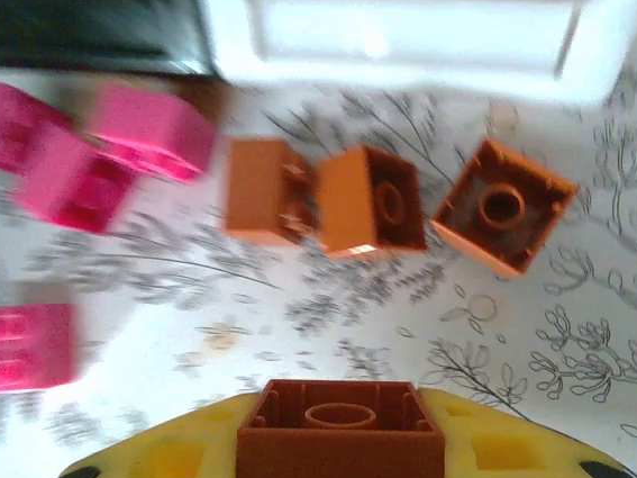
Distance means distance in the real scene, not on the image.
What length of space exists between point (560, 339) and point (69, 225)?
0.178 m

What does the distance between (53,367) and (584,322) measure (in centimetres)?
19.2

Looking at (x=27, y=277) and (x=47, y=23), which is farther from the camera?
(x=27, y=277)

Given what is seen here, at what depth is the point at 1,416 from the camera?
0.598 feet

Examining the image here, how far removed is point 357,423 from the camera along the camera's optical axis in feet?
0.246

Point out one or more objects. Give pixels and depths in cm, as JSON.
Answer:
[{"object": "desk", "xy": [599, 351], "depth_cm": 13.9}, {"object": "white tray", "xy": [419, 42], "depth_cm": 12.9}]

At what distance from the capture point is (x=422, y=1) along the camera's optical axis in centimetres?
12.3

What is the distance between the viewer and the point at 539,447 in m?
0.065

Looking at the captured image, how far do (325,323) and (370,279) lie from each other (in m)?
0.023

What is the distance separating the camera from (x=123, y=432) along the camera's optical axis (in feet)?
0.557

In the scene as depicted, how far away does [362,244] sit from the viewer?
12.6 cm

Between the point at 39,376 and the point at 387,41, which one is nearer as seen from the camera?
the point at 387,41

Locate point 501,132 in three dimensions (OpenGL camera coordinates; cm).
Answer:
(6.6, 3.8, -15.6)

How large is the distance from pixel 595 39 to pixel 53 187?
0.175m

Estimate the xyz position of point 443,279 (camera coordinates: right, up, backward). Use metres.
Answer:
(0.044, -0.014, -0.153)

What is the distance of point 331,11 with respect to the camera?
13.0 centimetres

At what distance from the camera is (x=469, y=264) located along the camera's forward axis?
0.152m

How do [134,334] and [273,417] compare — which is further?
[134,334]
